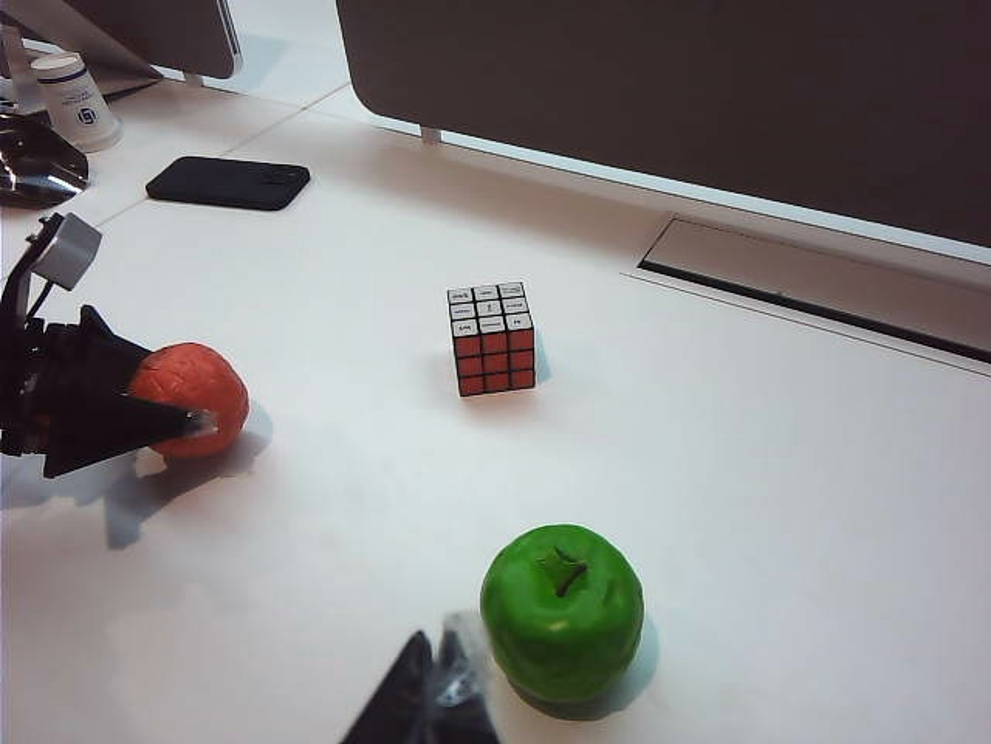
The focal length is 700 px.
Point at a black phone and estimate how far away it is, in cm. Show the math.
Position in the image: (226, 182)
Opposite edges: (154, 177), (303, 190)
Span in pixels = √((303 − 154)² + (190 − 177)²) = 150 px
Physical span ≈ 17.0 cm
Distance = focal length × physical span ÷ span in pixels = 700 × 17.0 ÷ 150 = 79.3 cm
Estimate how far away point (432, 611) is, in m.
0.400
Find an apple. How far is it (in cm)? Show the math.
Position in the image: (561, 609)
Opposite edges: (490, 637), (641, 590)
Span in pixels = √((641 − 490)² + (637 − 590)²) = 158 px
Physical span ≈ 7.5 cm
Distance = focal length × physical span ÷ span in pixels = 700 × 7.5 ÷ 158 = 33.2 cm
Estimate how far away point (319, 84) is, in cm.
98.6
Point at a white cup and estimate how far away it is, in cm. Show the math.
Position in the image: (76, 96)
Opposite edges: (50, 116), (98, 88)
Span in pixels = √((98 − 50)² + (116 − 88)²) = 56 px
Physical span ≈ 6.3 cm
Distance = focal length × physical span ÷ span in pixels = 700 × 6.3 ÷ 56 = 78.8 cm
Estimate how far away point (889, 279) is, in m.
0.609
